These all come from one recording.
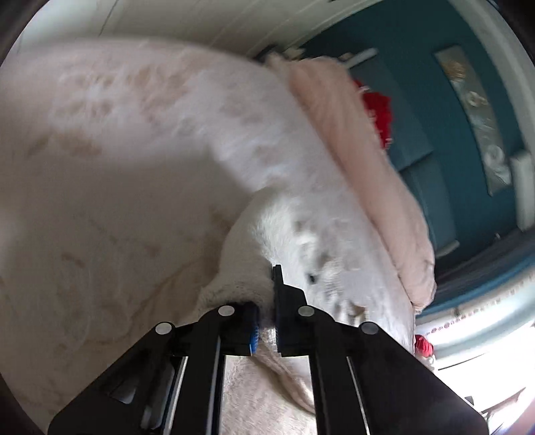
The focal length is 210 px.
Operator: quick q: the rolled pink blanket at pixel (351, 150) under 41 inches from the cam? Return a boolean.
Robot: true
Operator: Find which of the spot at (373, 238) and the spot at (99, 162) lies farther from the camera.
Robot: The farther one is the spot at (373, 238).
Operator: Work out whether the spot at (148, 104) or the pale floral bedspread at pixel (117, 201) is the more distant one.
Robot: The spot at (148, 104) is further away.
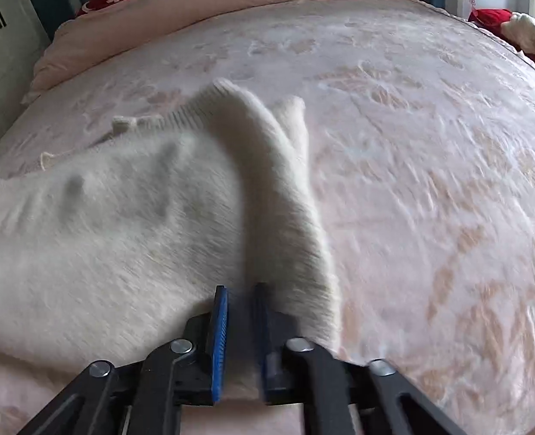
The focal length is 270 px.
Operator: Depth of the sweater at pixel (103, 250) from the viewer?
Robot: 6 inches.
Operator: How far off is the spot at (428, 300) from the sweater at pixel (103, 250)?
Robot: Roughly 8 inches.
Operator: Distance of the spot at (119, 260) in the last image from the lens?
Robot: The depth is 5 inches.
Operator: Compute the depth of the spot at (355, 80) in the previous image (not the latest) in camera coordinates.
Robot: Estimated at 35 inches.
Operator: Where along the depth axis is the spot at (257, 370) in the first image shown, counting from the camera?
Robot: Approximately 7 inches.
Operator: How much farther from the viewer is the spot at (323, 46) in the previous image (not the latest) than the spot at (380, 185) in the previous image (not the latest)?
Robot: Close to 22 inches.
